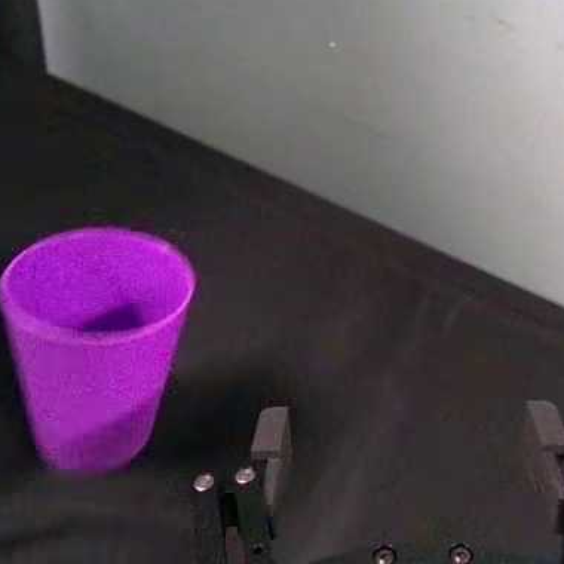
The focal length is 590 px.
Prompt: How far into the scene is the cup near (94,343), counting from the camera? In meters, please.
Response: 0.184 meters

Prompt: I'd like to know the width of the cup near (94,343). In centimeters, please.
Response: 5.8 centimeters

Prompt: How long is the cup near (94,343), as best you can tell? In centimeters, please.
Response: 9.6 centimeters

